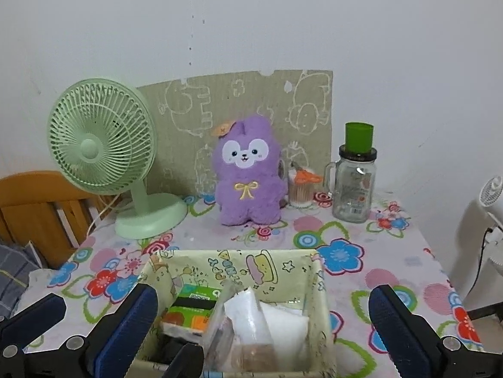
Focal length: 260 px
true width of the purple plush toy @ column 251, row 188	12.1 centimetres
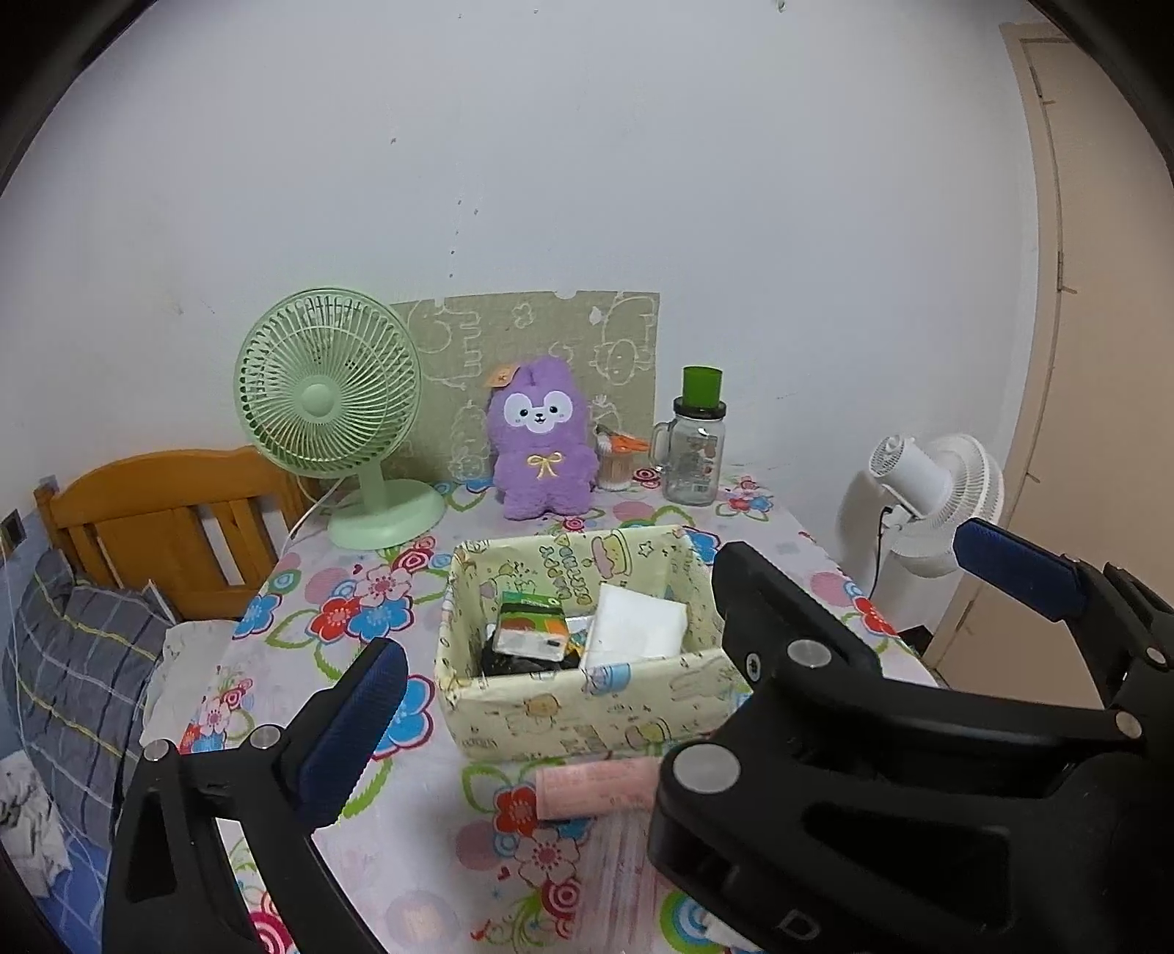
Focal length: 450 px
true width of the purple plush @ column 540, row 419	12.5 centimetres
